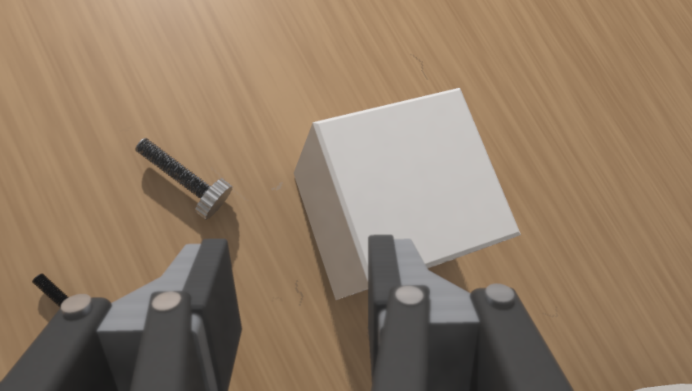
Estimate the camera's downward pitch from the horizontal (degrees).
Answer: 70
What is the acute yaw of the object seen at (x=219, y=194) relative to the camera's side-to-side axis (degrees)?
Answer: 35
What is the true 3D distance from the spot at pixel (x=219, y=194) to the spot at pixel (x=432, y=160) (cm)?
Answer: 6.9
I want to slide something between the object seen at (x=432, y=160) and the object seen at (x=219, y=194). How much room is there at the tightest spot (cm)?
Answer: 2.3
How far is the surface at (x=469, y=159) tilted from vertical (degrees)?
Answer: 90
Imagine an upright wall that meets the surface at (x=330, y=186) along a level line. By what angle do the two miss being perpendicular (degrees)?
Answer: 90
